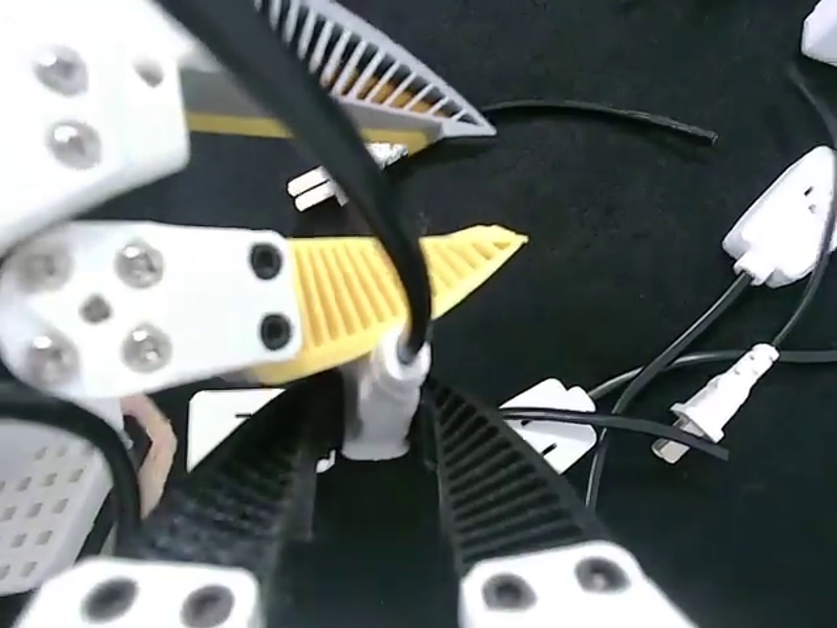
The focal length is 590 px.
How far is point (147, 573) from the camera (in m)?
0.074
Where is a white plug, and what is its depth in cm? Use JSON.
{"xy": [772, 242], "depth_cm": 22.9}
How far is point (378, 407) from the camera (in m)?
0.116
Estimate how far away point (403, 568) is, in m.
0.214
